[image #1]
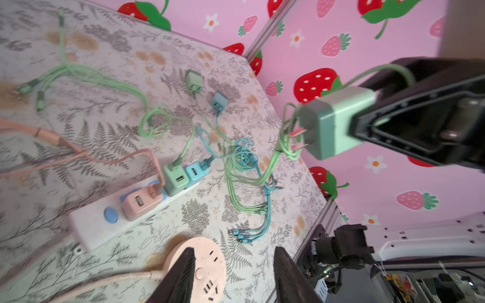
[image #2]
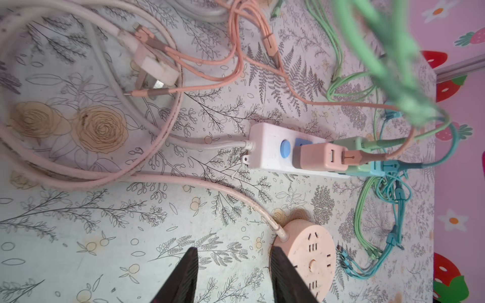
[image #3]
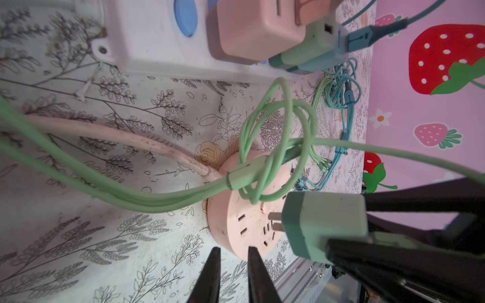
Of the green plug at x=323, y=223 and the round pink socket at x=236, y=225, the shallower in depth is the green plug.
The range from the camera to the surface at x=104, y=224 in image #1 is 217 mm.
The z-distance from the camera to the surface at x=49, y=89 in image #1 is 267 mm.
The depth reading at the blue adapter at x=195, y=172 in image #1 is 283 mm.
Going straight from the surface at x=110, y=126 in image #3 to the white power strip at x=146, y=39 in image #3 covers 51 mm.
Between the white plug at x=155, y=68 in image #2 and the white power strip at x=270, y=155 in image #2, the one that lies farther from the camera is the white power strip.
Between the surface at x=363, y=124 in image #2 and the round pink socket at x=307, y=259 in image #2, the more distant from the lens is the surface at x=363, y=124 in image #2.
